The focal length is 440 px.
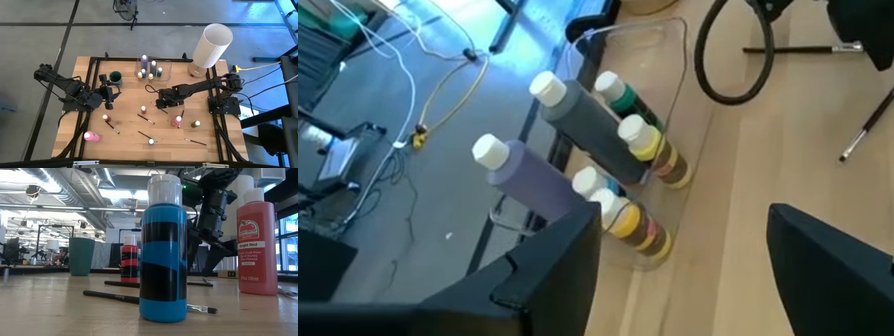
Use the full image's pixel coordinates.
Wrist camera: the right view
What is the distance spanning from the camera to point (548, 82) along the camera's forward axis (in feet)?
1.311

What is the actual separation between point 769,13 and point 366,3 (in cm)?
501.6

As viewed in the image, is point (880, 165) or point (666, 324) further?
point (666, 324)

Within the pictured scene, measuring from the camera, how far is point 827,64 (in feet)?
1.390

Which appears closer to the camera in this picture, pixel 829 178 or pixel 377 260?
pixel 829 178

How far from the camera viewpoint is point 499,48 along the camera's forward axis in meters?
2.909

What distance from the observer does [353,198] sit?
2.965 m

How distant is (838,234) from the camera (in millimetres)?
81

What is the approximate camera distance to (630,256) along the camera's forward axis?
44.5cm

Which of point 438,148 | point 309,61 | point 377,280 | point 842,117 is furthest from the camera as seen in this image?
point 309,61

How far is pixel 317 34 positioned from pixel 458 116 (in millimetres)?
2890

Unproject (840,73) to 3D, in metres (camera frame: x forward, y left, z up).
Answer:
(0.410, -0.248, 0.095)

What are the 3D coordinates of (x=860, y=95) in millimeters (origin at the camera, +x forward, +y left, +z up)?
(385, -253, 68)

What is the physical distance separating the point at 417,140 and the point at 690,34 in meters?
2.579

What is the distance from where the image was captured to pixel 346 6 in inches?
175.38

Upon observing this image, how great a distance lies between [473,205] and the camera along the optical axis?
7.124 ft

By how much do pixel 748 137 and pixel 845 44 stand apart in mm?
140
